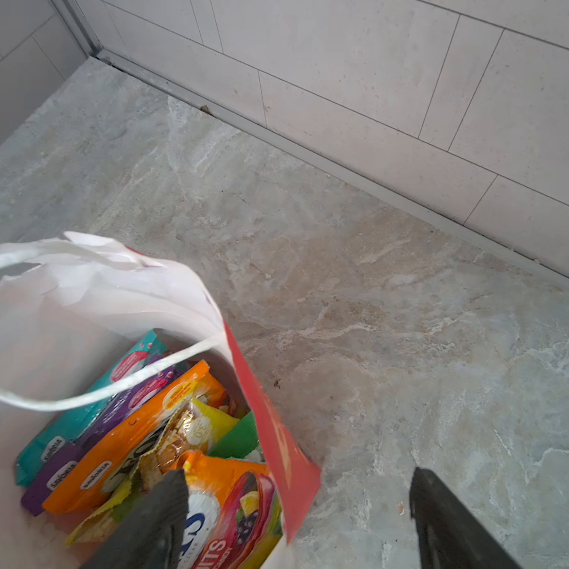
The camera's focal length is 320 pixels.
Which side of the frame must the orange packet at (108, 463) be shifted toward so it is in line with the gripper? right
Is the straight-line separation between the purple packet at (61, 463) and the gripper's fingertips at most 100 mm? no
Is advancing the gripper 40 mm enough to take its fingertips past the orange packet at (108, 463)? no
